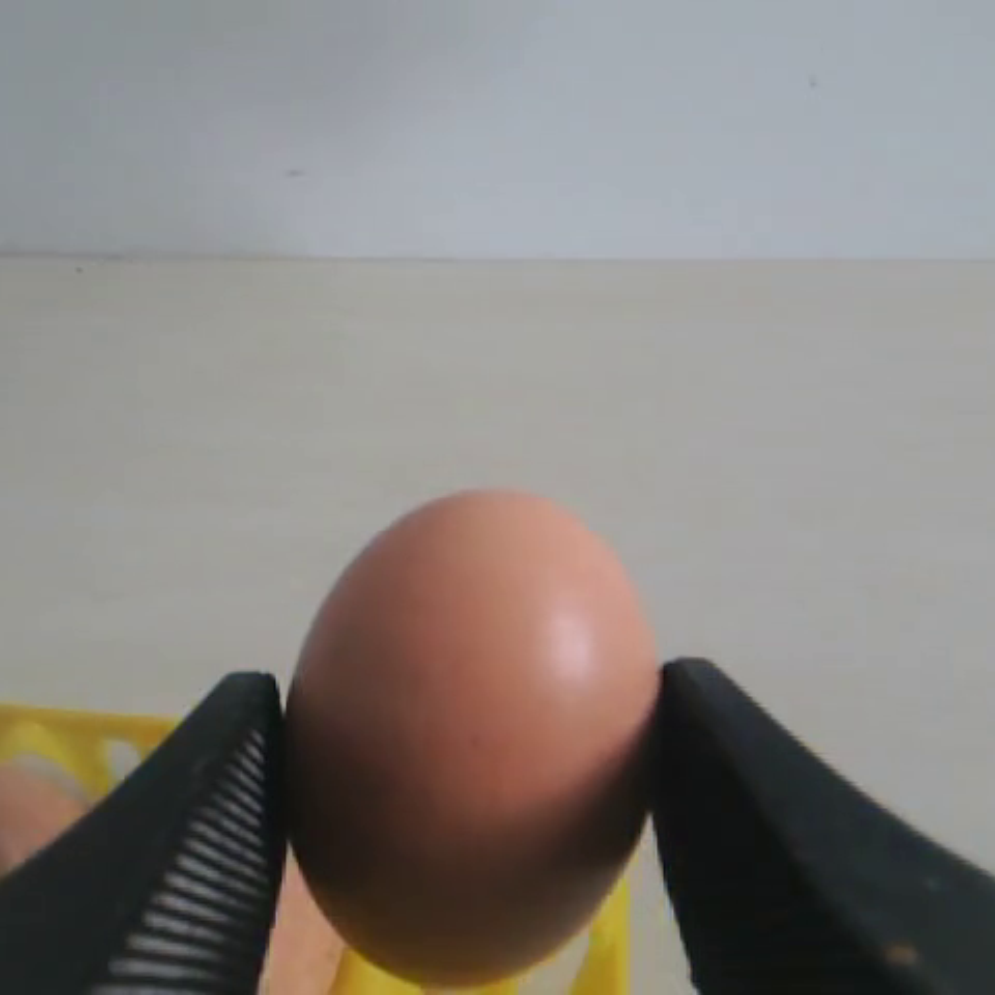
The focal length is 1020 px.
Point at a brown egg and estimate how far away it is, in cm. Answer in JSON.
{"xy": [477, 683], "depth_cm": 10.0}
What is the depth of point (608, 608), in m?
0.108
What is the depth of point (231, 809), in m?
0.095
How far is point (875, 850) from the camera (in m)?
0.077
